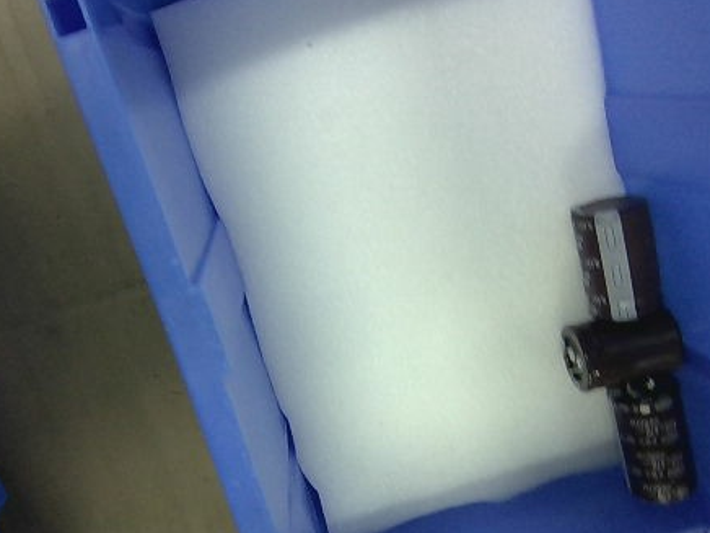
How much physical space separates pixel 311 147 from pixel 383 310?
8.1cm

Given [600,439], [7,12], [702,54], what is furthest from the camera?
[600,439]

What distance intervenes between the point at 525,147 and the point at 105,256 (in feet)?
0.642

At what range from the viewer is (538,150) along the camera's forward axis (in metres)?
0.341

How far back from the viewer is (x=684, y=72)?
0.281 m

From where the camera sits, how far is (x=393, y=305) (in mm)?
350

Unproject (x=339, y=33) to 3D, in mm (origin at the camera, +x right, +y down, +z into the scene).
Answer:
(-7, -98, 324)

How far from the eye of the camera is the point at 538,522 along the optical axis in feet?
1.178

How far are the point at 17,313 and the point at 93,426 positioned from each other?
0.066 metres

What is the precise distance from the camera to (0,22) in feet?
1.040

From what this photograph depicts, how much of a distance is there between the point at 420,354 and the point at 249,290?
0.085 meters

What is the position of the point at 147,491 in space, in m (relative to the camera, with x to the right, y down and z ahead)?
(-0.105, 0.113, 0.369)

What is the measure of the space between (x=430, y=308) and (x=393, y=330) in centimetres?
2.0

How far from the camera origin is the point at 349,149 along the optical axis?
0.335 m

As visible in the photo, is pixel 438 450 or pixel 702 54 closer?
pixel 702 54

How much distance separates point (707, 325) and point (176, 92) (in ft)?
0.774

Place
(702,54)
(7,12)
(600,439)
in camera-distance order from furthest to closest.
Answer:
(600,439)
(7,12)
(702,54)

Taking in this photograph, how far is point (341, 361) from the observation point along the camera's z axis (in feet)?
1.150

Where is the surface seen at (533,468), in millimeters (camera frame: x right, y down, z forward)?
(88, 100, 374)

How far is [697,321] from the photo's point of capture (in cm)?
31.4

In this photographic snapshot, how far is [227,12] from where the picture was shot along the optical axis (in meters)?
0.318

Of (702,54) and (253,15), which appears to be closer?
(702,54)

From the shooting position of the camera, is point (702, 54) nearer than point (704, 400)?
Yes
